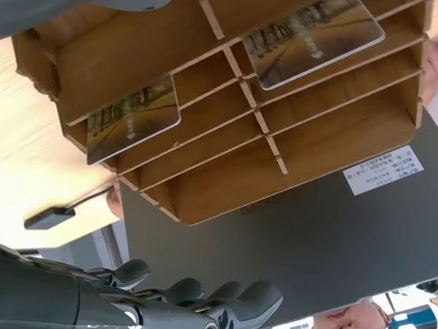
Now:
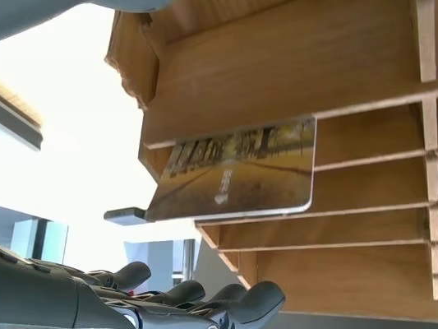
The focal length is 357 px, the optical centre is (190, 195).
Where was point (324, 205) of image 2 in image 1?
[195, 131]
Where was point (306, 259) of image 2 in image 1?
[203, 181]
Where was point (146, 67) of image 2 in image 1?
[47, 70]
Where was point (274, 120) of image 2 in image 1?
[147, 82]
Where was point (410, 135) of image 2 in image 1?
[227, 71]
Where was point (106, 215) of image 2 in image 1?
[27, 224]
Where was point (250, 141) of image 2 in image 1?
[137, 99]
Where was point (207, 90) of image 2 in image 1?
[98, 75]
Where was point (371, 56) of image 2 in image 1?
[190, 31]
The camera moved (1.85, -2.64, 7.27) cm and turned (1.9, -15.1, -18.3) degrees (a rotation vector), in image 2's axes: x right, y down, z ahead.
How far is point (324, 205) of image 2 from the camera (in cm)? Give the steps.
In image 1: (195, 131)
Lens distortion: small
With the camera's turn undone = (195, 131) rotated by (-1.9, 15.1, 18.3) degrees = (309, 161)
Shift in y = 161 - 205 = -44 px
Pixels from centre = 161 - 195 = -34 px
Depth = (focal length * move down - pixels from centre * move ahead) / shift = (357 * (-2.64) - (-34) * 7.27) / (-44) = (-942.48 - (-247.18)) / (-44) = -695.3 / (-44) = 15.8 cm
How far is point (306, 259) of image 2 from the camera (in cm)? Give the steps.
In image 1: (203, 181)
Lens distortion: small
With the camera's turn undone = (203, 181) rotated by (-1.9, 15.1, 18.3) degrees = (301, 213)
Shift in y = 213 - 259 = -46 px
Pixels from centre = 213 - 195 = 18 px
Depth = (focal length * move down - pixels from centre * move ahead) / shift = (357 * (-2.64) - 18 * 7.27) / (-46) = (-942.48 - 130.86) / (-46) = -1073.34 / (-46) = 23.3 cm
